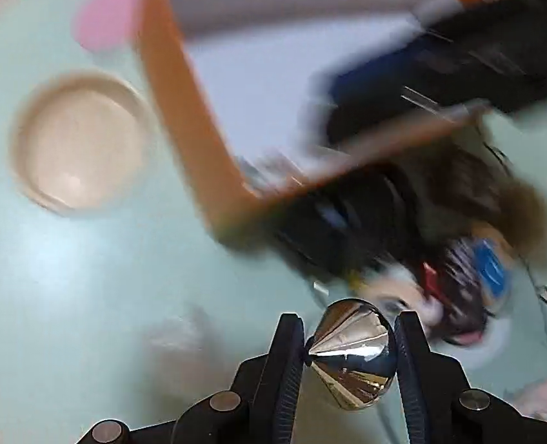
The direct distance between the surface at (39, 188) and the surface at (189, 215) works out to 8.2 centimetres.
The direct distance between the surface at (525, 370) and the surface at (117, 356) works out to 25.0 centimetres.
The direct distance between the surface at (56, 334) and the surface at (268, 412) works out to 12.9 centimetres.
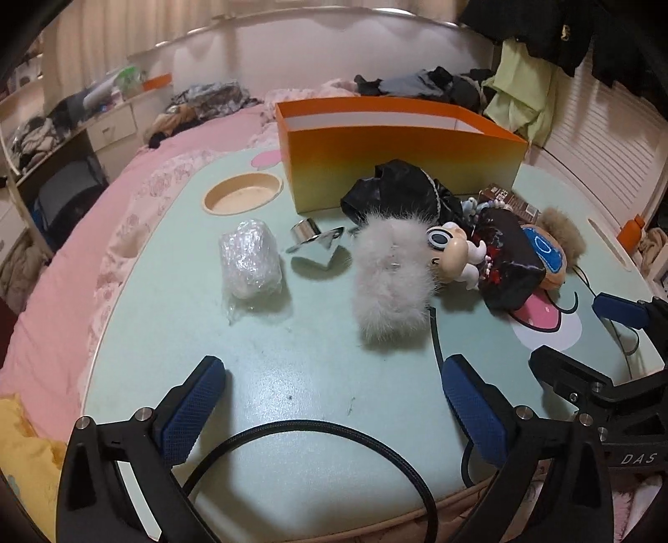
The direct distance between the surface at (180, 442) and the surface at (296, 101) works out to 29.8 centimetres.
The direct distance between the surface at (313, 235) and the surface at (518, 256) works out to 11.2 centimetres.
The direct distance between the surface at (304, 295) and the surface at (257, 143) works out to 68.4 centimetres.
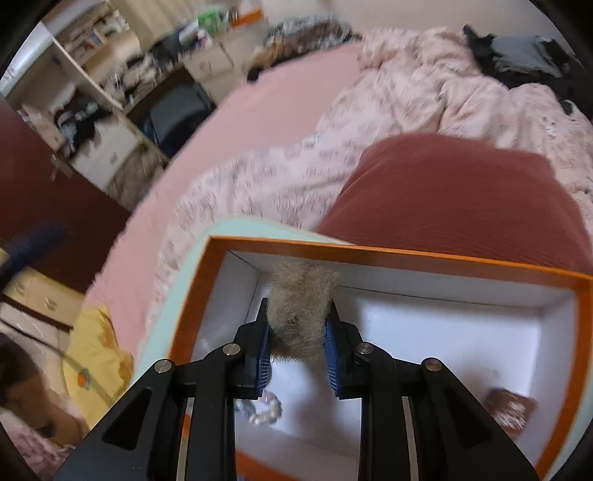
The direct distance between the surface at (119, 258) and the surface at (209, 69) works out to 108.3 centimetres.
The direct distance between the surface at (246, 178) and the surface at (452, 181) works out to 26.5 centimetres.
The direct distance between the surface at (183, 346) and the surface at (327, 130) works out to 41.6 centimetres.
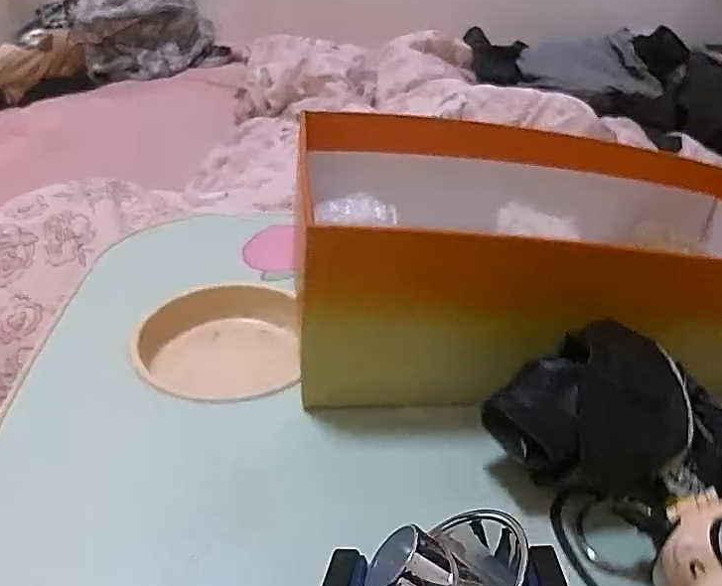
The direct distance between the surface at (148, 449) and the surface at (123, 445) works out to 0.9 centimetres.
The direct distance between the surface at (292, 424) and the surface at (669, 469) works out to 12.0 centimetres.
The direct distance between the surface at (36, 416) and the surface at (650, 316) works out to 21.6 centimetres.
